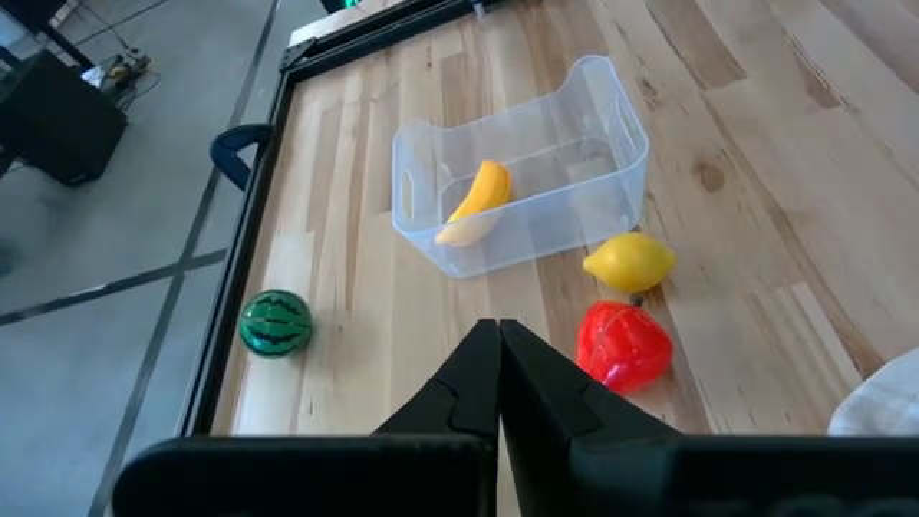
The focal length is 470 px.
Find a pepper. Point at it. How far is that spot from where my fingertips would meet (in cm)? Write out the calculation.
Where the fingertips would meet: at (506, 344), depth ≈ 11.0 cm
Pepper: at (623, 342), depth ≈ 29.3 cm
Ahead = object depth − fingertip depth = 29.3 − 11.0 = 18.3 cm
Right of the fingertips ≈ 9.1 cm
Down from the fingertips ≈ 3.1 cm
Distance = √(ahead² + right² + down²) = √(18.3² + 9.1² + 3.1²) = 20.7 cm
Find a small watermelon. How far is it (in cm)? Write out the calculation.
Pixel: (276, 322)
Edge pixels: (240, 323), (312, 323)
Span in pixels = 312 − 240 = 72 px
Real span ≈ 6.0 cm
Distance = focal length × real span / span in pixels = 470 × 6.0 / 72 = 39.2 cm
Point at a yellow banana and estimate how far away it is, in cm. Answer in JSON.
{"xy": [490, 191], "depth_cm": 40.9}
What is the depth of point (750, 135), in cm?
38.5
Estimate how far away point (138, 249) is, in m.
2.396
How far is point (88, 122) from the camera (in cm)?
298.8
